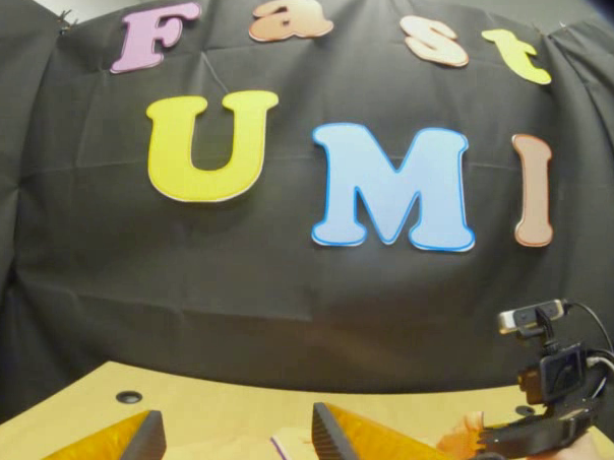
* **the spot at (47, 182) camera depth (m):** 0.76
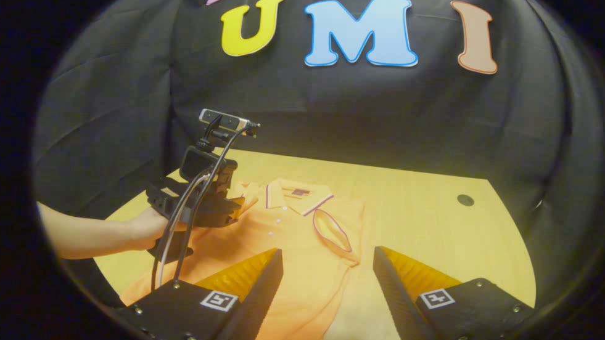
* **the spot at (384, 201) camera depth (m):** 0.45
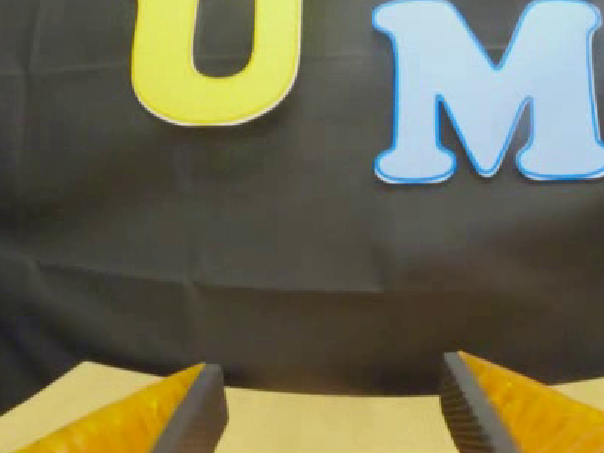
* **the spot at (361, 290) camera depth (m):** 0.73
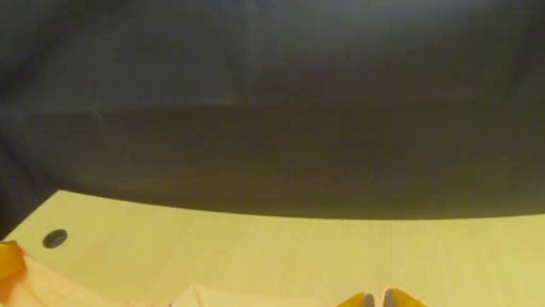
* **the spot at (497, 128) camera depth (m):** 0.35
